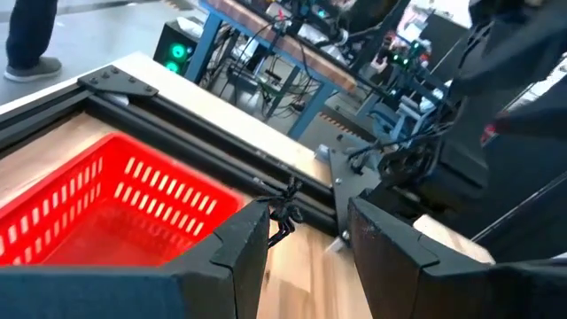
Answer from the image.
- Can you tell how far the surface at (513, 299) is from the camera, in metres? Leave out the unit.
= 0.039
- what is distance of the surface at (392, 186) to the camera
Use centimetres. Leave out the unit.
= 32.8
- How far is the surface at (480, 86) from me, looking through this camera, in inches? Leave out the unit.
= 6.2
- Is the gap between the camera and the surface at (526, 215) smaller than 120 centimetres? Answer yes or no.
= no
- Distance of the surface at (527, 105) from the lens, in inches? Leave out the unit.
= 5.3
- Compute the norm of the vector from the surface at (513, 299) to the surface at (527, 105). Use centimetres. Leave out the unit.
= 13.6
